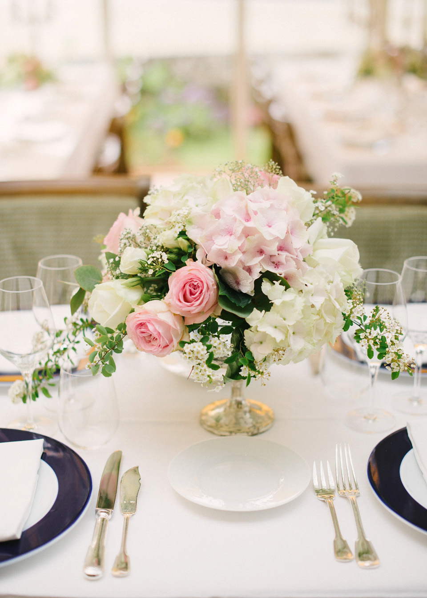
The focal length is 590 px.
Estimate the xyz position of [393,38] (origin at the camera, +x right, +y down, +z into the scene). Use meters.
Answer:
(1.97, -2.83, 6.43)

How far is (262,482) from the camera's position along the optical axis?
2.88ft

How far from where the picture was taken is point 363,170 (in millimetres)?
2727

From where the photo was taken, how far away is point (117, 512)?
2.75ft

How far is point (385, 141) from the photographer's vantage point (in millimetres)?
2971

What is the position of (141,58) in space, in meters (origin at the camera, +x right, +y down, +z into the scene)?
(-0.77, -2.55, 6.27)

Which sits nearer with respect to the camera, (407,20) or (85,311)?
(85,311)

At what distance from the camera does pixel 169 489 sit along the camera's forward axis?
885mm

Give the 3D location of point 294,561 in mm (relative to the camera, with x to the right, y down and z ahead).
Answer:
(103, 334, 752)

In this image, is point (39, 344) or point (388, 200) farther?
point (388, 200)

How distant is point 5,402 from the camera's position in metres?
1.12

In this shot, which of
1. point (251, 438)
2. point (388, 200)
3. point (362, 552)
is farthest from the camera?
point (388, 200)

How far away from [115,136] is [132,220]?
378 cm

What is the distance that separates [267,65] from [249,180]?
571 cm

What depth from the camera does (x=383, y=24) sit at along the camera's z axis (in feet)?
20.8

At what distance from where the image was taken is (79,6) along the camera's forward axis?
6.11 meters

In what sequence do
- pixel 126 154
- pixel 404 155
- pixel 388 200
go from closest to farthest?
pixel 388 200 < pixel 404 155 < pixel 126 154

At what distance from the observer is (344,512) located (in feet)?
2.73

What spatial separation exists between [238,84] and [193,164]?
0.94 meters

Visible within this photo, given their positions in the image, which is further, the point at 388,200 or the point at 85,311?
the point at 388,200

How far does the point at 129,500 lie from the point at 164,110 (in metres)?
5.81

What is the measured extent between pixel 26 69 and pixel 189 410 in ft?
14.9

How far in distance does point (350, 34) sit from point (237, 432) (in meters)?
6.26
